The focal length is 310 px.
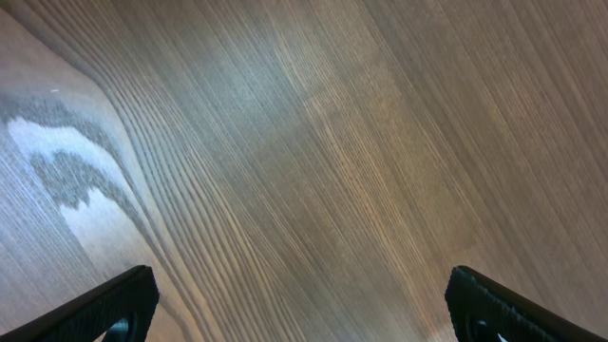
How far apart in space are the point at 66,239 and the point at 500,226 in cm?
46.6

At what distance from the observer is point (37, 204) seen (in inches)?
11.93

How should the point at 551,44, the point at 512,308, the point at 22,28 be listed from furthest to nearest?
the point at 551,44 > the point at 22,28 > the point at 512,308

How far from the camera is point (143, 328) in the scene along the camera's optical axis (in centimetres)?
8.9

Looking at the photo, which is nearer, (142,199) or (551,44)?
(142,199)

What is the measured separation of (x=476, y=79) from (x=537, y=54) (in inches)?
3.10

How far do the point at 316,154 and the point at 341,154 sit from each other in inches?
1.05

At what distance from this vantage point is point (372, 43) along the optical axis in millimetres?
328

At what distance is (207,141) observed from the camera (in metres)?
0.316

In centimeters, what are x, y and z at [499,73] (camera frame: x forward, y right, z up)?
(34.3, 21.7, 11.0)

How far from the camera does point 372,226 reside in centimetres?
33.7

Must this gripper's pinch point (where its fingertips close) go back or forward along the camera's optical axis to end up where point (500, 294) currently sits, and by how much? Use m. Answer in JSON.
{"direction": "back", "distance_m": 0.023}

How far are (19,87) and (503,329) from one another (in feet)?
1.351

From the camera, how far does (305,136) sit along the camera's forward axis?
12.81 inches

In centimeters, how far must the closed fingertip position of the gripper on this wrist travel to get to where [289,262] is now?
24.4

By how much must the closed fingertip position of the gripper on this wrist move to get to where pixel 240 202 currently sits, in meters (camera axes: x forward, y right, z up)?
(0.227, -0.067, 0.002)

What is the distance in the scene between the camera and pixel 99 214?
309mm

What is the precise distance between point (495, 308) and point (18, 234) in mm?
403

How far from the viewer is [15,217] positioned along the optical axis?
302mm

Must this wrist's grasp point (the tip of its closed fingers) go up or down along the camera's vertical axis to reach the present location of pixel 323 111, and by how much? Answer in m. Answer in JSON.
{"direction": "up", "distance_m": 0.097}

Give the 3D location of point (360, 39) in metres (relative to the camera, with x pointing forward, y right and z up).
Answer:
(0.326, 0.058, 0.141)

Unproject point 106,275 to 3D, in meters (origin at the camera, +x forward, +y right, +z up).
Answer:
(0.313, -0.204, -0.107)

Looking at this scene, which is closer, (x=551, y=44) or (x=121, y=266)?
(x=121, y=266)

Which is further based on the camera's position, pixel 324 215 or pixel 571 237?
pixel 571 237

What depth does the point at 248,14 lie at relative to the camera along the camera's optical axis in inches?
12.35

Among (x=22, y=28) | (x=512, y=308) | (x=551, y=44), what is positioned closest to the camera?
(x=512, y=308)
